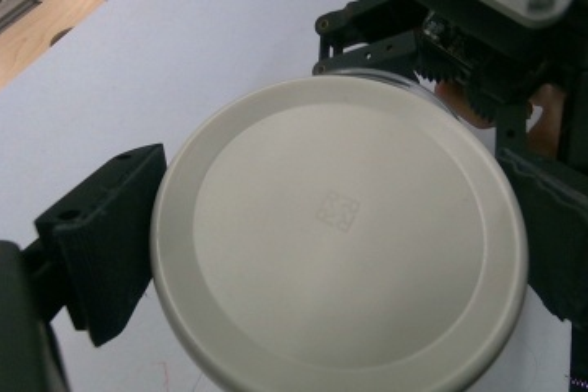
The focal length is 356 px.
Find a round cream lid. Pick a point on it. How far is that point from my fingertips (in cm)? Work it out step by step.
Where the fingertips would meet: pixel (323, 181), depth ≈ 10.8 cm
Round cream lid: pixel (340, 227), depth ≈ 7.3 cm
Forward = object depth - fingertip depth = 7.3 - 10.8 = -3.5 cm
Right of the fingertips ≈ 0.2 cm
Down from the fingertips ≈ 1.1 cm
Straight-line distance = √(forward² + right² + down²) = √((-3.5)² + 0.2² + 1.1²) = 3.7 cm
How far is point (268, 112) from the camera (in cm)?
8.2
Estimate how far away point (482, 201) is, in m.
0.073
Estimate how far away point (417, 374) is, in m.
0.061
